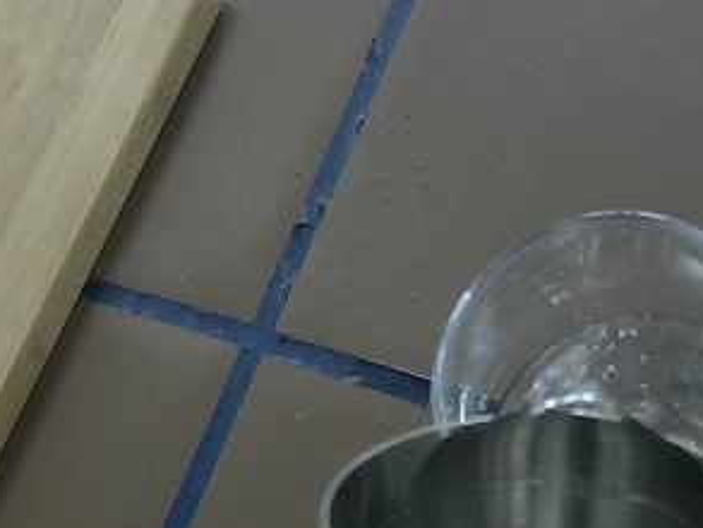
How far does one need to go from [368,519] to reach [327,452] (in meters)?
0.219

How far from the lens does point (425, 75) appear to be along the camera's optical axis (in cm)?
45.8

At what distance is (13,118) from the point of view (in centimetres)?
49.9

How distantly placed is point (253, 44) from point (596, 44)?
0.490ft

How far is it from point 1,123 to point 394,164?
0.178m

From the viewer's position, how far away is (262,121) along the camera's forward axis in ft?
1.560

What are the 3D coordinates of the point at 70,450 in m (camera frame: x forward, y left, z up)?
(0.447, 0.109, -0.073)

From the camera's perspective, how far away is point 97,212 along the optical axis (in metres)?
0.470

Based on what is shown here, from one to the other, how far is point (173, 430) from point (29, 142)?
145mm

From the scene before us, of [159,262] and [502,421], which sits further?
[159,262]

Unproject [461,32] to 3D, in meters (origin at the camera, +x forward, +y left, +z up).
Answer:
(0.460, -0.046, 0.095)

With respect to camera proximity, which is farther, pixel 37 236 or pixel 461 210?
pixel 37 236

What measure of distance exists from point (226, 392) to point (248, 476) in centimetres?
3.5

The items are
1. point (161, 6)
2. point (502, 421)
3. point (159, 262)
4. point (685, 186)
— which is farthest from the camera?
point (161, 6)

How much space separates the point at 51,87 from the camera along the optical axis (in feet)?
1.636

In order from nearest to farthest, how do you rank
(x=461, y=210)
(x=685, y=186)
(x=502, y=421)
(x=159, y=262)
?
1. (x=502, y=421)
2. (x=685, y=186)
3. (x=461, y=210)
4. (x=159, y=262)

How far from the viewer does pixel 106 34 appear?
50.0 cm

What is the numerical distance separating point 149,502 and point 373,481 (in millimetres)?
249

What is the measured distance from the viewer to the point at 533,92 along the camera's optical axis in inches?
17.26

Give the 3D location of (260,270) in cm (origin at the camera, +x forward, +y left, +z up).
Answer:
(44.9, 3.6, -0.2)

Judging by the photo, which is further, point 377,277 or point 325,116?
point 325,116

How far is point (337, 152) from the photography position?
1.503ft

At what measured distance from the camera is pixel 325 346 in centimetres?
42.7
